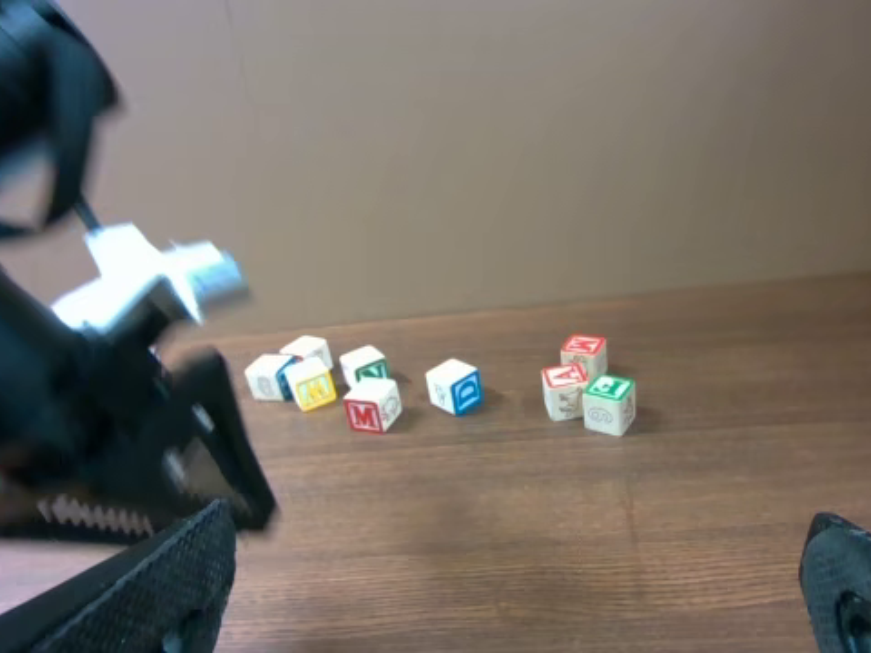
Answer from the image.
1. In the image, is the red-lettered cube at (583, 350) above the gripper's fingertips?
Yes.
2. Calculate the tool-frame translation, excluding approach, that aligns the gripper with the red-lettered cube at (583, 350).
Right: 4.9 cm, then down: 14.5 cm.
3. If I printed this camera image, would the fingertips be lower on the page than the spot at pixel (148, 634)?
No.
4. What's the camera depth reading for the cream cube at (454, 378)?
45.7 cm.
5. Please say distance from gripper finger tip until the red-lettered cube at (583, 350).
38.4 cm.
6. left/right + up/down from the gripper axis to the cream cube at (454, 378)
Left: 5.2 cm, then down: 15.6 cm.
